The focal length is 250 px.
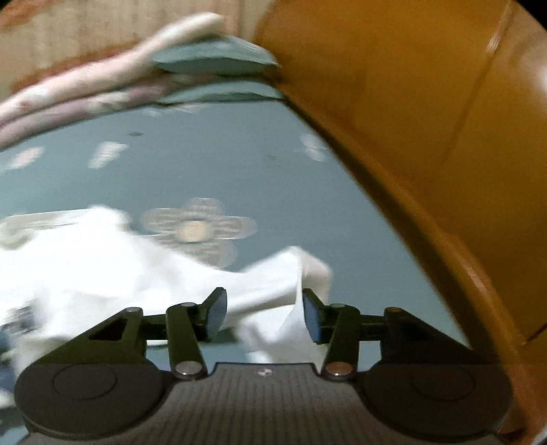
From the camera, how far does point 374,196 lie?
1.407ft

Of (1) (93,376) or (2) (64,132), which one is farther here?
(2) (64,132)

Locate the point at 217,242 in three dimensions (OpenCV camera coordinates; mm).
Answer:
(-68, 11, 342)

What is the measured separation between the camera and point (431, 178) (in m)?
0.317

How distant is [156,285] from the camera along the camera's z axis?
0.881 feet

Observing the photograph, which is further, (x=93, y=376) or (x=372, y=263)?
(x=372, y=263)

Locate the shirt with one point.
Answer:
[269, 294]

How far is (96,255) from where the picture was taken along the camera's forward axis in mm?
298

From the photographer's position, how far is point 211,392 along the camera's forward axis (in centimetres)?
4.8

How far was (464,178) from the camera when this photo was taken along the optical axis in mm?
258

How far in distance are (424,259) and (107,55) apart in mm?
2596

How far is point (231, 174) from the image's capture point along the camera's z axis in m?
0.458

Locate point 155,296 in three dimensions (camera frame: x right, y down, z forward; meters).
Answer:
(-0.125, 0.068, 0.259)

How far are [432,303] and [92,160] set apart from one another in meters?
0.729

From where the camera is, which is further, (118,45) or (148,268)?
(118,45)

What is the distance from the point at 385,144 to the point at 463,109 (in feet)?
0.583

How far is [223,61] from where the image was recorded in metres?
0.723

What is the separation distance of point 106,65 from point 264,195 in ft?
2.744
